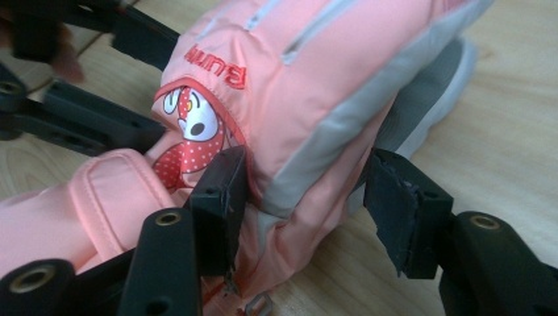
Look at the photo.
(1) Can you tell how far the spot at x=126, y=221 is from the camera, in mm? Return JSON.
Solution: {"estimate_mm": 80}
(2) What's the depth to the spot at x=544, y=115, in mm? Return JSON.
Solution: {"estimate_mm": 136}
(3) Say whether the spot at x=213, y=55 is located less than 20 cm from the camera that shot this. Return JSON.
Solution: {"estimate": true}
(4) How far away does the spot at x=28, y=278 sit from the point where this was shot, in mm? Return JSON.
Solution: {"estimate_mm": 51}
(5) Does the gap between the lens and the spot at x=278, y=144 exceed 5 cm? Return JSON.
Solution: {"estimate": true}
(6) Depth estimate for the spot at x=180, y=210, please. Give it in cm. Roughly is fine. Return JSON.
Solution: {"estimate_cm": 7}
